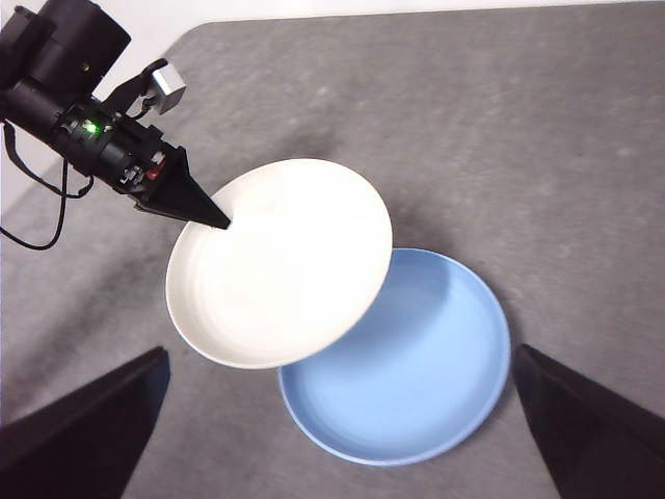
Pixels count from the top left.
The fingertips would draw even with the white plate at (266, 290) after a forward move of 254 millimeters.
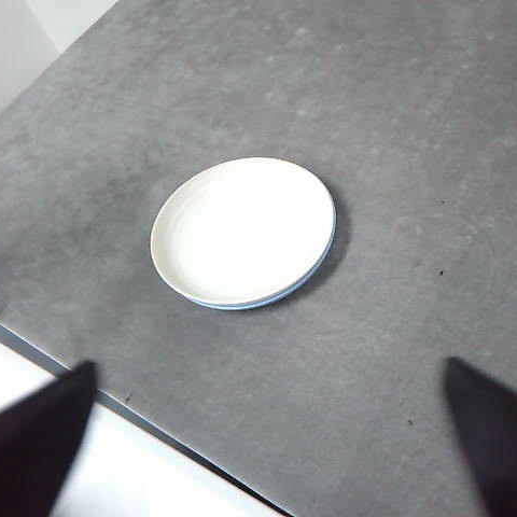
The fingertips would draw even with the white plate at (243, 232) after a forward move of 417 millimeters.
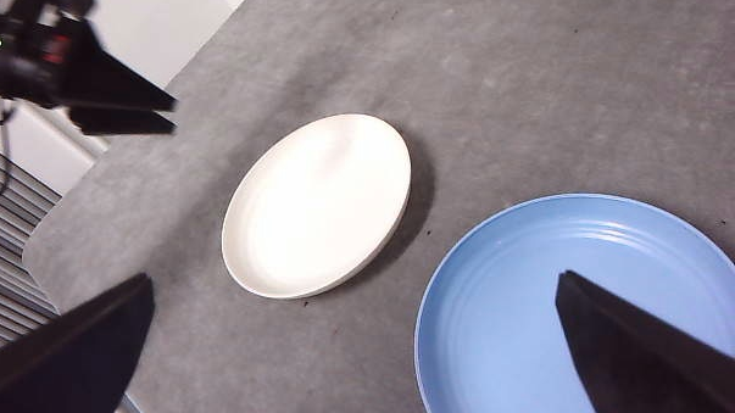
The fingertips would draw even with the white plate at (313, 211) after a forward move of 362 millimeters.
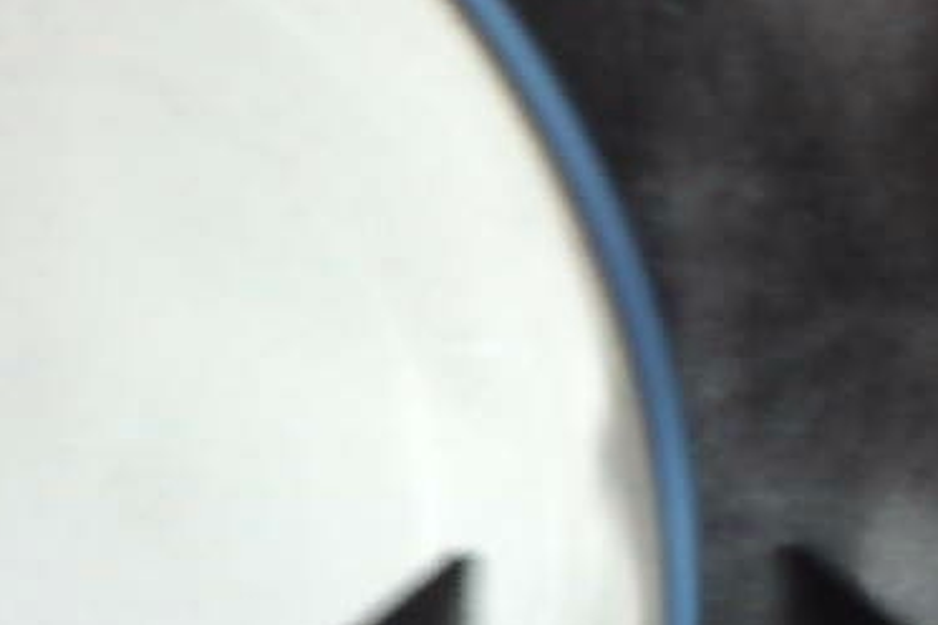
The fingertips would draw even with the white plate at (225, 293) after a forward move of 40 millimeters.
